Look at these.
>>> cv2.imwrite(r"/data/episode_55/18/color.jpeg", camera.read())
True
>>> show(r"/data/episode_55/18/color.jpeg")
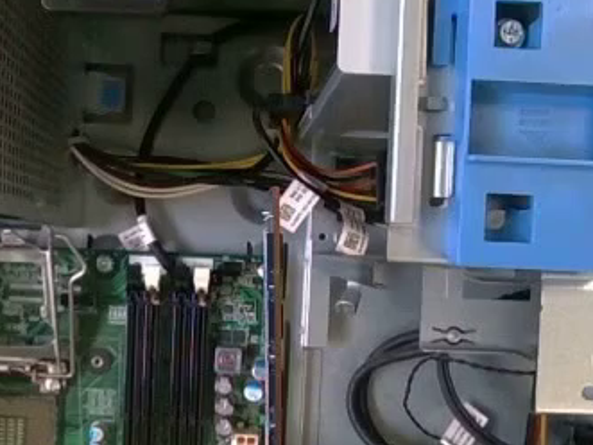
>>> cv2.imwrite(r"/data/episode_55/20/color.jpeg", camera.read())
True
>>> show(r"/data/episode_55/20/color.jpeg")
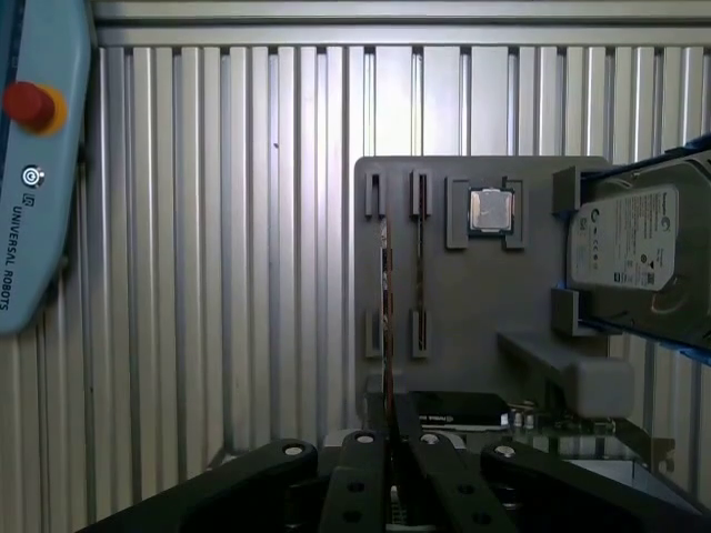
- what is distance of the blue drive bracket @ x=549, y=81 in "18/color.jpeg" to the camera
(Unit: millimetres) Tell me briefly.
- I'd estimate 166 mm.
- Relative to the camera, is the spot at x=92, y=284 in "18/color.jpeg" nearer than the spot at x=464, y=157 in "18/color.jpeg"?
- no
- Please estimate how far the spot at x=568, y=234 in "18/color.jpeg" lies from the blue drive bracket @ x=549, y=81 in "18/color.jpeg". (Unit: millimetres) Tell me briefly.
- I'd say 34 mm.
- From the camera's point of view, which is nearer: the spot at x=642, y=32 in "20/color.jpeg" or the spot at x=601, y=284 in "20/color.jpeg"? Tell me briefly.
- The spot at x=601, y=284 in "20/color.jpeg", I think.
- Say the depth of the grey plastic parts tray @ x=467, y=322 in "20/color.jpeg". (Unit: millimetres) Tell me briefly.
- It's roughly 358 mm from the lens.
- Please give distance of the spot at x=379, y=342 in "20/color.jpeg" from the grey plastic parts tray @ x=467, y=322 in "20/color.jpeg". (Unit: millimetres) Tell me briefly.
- Somewhere around 74 mm.
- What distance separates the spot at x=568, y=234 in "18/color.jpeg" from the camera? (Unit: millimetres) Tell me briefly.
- It's 166 mm away.
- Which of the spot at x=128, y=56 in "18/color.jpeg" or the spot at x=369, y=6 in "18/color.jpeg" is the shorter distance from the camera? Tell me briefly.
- It's the spot at x=369, y=6 in "18/color.jpeg".
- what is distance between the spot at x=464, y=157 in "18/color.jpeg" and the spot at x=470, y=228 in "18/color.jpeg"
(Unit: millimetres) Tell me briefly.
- The distance is about 16 mm.
